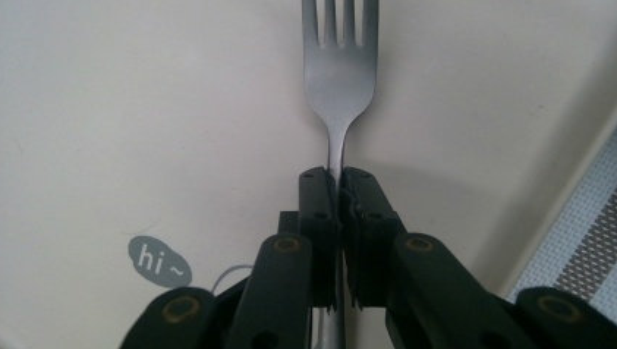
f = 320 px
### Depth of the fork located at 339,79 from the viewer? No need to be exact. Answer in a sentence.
In this image, the depth of the fork located at 339,79 is roughly 9 cm.

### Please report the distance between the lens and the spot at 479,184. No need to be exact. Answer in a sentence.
Measured from the camera, the spot at 479,184 is 11 cm away.

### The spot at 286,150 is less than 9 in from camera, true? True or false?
True

